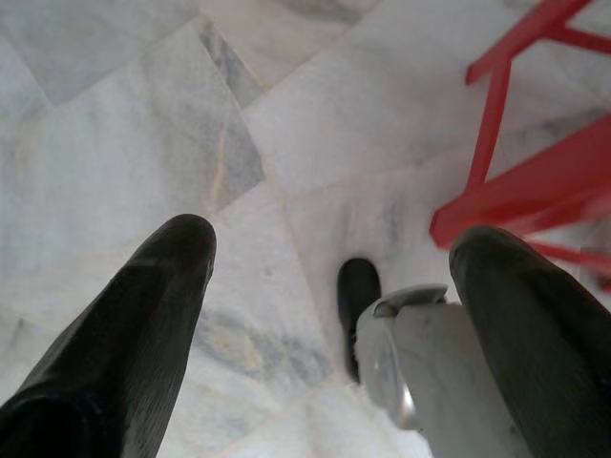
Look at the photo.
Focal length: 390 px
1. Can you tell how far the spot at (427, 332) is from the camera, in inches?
8.6
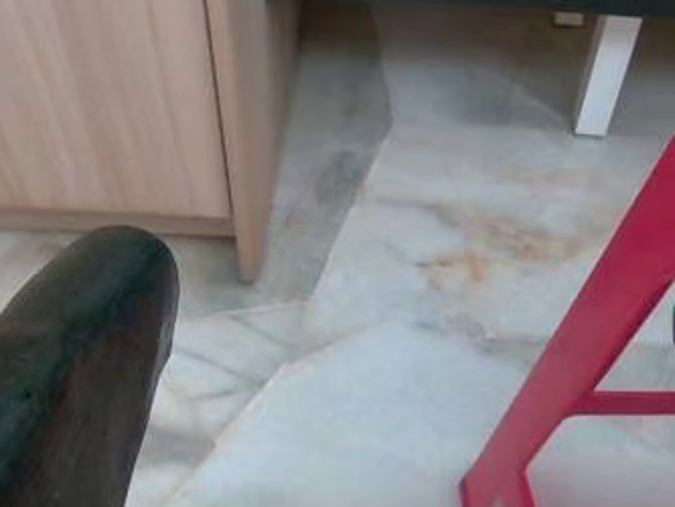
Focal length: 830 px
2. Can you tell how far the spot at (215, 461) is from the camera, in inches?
27.7
